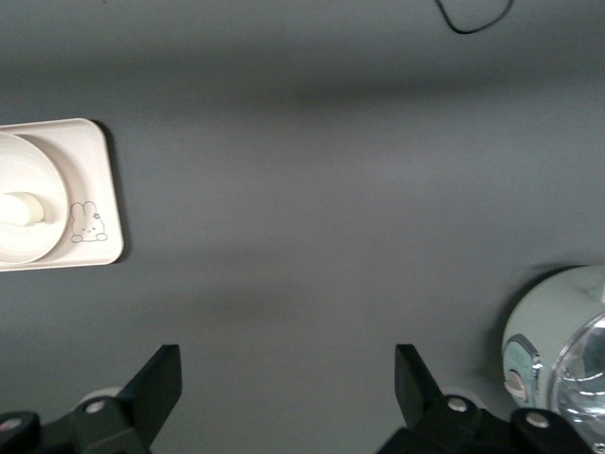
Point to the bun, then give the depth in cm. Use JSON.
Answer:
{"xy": [20, 211], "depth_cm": 56.2}

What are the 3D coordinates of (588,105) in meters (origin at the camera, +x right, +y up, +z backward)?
(0.390, 0.169, -0.499)

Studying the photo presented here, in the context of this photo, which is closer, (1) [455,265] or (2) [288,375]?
(1) [455,265]

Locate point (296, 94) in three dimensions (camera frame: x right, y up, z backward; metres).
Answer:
(-0.012, 0.191, -0.519)

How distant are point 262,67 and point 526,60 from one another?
0.362 meters

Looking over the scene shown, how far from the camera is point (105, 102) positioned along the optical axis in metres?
0.538

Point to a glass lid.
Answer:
(588, 375)

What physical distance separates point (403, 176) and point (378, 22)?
0.700 ft

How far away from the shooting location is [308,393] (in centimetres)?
60.3

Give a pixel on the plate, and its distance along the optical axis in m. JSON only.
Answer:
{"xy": [37, 240], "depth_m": 0.582}

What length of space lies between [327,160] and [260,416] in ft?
1.442

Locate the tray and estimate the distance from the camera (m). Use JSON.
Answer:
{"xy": [95, 184], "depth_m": 0.559}

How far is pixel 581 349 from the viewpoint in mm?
522

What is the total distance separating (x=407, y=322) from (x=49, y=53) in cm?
67.0

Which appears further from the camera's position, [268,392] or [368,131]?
[268,392]

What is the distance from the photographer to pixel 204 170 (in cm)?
54.7

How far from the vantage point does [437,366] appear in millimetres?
581

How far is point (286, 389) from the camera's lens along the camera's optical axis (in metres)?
0.604

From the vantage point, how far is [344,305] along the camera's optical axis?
57.2 cm

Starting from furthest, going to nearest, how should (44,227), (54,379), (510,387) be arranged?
(54,379) → (44,227) → (510,387)

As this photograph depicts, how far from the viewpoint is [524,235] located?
0.536 metres
